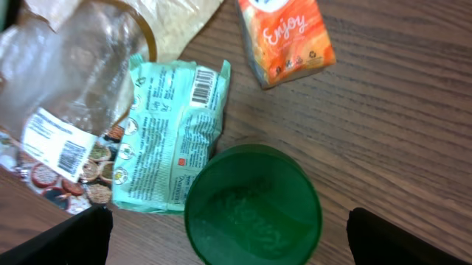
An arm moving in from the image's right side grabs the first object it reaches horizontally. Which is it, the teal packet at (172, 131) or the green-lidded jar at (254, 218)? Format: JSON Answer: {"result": "the green-lidded jar"}
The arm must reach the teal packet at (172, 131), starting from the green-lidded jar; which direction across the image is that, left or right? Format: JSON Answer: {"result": "left"}
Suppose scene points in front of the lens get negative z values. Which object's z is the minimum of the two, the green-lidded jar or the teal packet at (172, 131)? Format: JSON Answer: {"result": "the teal packet"}
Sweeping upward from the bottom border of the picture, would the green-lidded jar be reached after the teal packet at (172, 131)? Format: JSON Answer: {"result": "no"}
